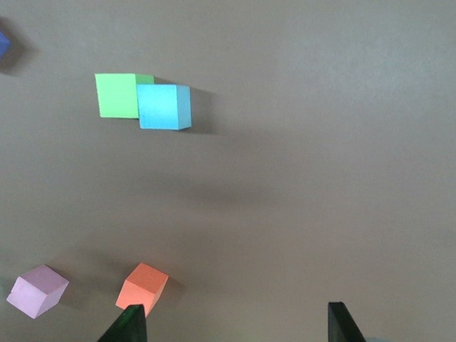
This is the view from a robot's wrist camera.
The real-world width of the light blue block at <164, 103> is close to 7.5 centimetres.
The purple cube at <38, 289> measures 8.9 centimetres across.
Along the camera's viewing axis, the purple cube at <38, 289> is 57.0 centimetres out.
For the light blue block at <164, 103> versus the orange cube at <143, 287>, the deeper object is the orange cube.
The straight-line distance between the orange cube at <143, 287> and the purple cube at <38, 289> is 21.0 centimetres.
